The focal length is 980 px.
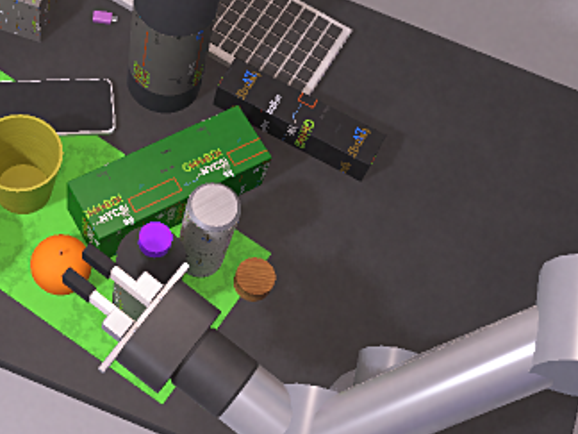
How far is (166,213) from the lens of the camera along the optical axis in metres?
1.023

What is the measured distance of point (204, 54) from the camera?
106.1cm

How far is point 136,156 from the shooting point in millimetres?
1024

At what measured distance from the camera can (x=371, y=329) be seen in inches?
42.28

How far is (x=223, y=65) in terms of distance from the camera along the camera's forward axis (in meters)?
1.176

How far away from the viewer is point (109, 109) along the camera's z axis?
1.109 metres

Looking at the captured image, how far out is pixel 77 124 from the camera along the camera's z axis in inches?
43.04

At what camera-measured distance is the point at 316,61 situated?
118.3cm

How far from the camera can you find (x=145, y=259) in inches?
35.24
